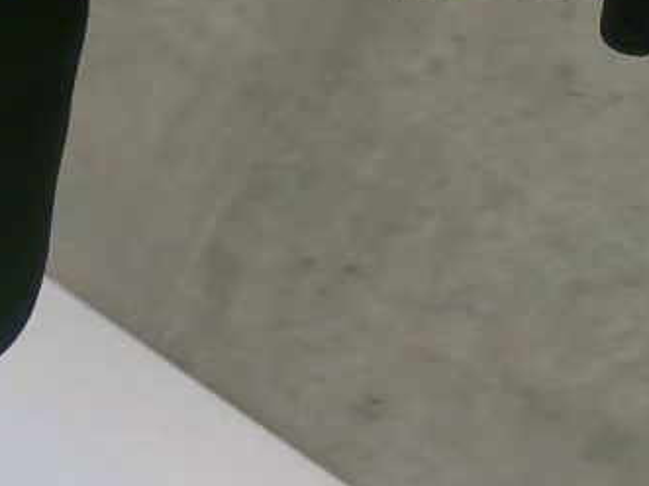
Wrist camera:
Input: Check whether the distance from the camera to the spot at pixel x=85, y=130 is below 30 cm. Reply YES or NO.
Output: NO
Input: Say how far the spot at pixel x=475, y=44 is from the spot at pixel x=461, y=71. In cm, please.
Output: 2.4
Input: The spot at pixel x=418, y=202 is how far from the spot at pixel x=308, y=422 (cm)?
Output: 21.7
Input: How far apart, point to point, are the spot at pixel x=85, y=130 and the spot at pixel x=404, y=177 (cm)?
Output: 30.7
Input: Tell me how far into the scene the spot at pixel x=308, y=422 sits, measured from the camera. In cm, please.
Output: 68.5
